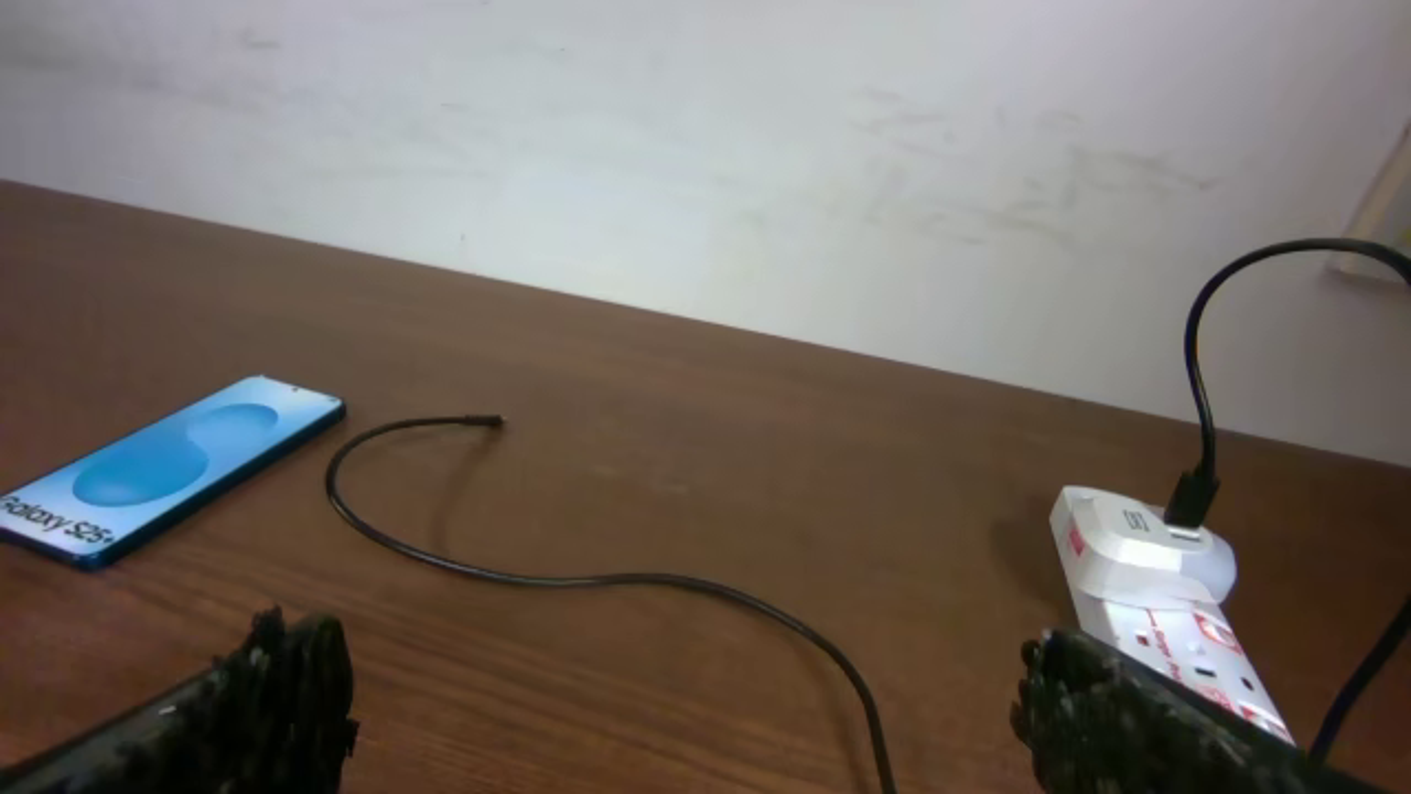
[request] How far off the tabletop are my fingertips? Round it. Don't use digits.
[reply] seventeen centimetres
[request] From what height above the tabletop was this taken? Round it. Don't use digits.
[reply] twenty-five centimetres
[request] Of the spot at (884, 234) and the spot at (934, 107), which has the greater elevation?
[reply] the spot at (934, 107)
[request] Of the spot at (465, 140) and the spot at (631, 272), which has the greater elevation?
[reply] the spot at (465, 140)
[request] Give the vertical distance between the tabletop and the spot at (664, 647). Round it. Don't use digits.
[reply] zero centimetres
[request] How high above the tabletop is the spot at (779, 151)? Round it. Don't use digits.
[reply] sixteen centimetres
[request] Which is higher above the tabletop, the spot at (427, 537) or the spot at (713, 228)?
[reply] the spot at (713, 228)
